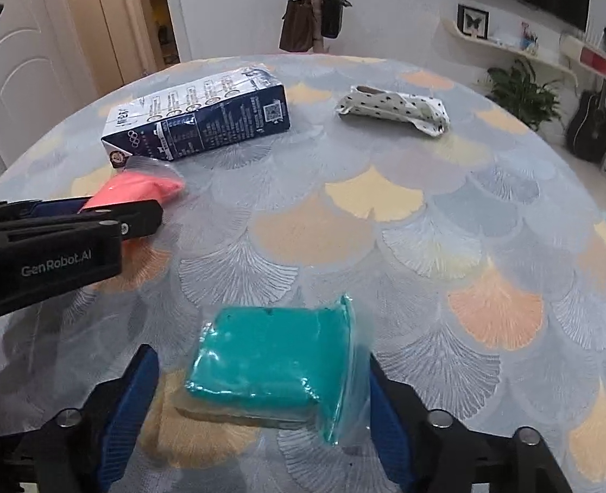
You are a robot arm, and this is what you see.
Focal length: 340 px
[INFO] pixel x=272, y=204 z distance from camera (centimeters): 18.3
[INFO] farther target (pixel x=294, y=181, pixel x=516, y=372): pixel x=294, y=181
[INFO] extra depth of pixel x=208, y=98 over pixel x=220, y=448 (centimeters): 11.1
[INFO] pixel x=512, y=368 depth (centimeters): 11.5
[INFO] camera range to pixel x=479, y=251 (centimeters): 15.7
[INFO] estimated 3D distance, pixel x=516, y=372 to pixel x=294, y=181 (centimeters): 15.5
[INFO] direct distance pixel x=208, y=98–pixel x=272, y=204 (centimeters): 9.8
